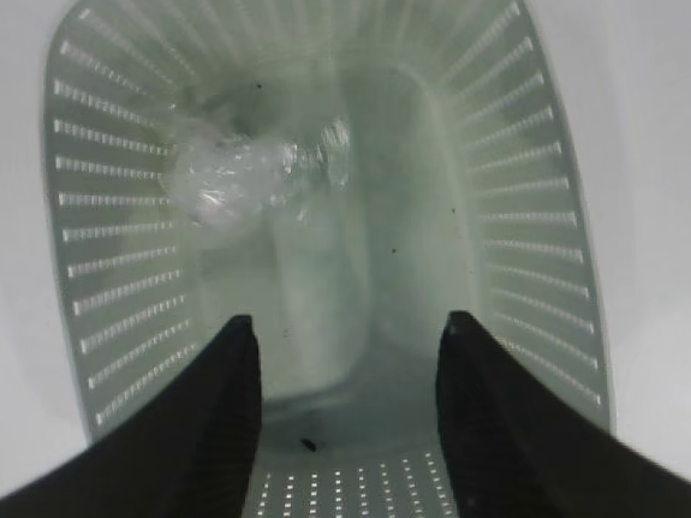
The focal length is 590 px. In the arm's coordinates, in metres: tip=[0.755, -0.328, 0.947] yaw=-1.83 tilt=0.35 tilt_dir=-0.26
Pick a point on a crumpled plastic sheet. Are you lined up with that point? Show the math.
Crumpled plastic sheet: at (248, 176)
Where the gripper would land: (340, 240)
Gap right in the picture ≈ -0.041 m
Gap up in the picture ≈ 0.029 m
Picture right, in the arm's axes = (cos(yaw), sin(yaw)) = (cos(-1.83), sin(-1.83)) = (-0.256, -0.967)
Picture up, in the arm's axes = (-sin(yaw), cos(yaw)) = (0.967, -0.256)
Move = gap right · picture right + gap up · picture up = -0.041 · (-0.256, -0.967) + 0.029 · (0.967, -0.256) = (0.039, 0.032) m
Target = tip + move = (0.755, -0.328) + (0.039, 0.032) = (0.794, -0.296) m
Length of the move = √(0.039² + 0.032²) = 0.050 m
Lined up (within 0.02 m)? 0.050 ≥ 0.02, so no
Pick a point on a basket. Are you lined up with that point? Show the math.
Basket: at (530, 170)
Where the gripper would land: (340, 240)
Gap right in the picture ≈ 0.068 m
Gap up in the picture ≈ 0.032 m
Picture right, in the arm's axes = (cos(yaw), sin(yaw)) = (cos(-1.83), sin(-1.83)) = (-0.256, -0.967)
Picture up, in the arm's axes = (-sin(yaw), cos(yaw)) = (0.967, -0.256)
Move = gap right · picture right + gap up · picture up = 0.068 · (-0.256, -0.967) + 0.032 · (0.967, -0.256) = (0.014, -0.074) m
Target = tip + move = (0.755, -0.328) + (0.014, -0.074) = (0.769, -0.402) m
Length of the move = √(0.014² + (-0.074)²) = 0.075 m
Lined up (within 0.02 m)? 0.075 ≥ 0.02, so no
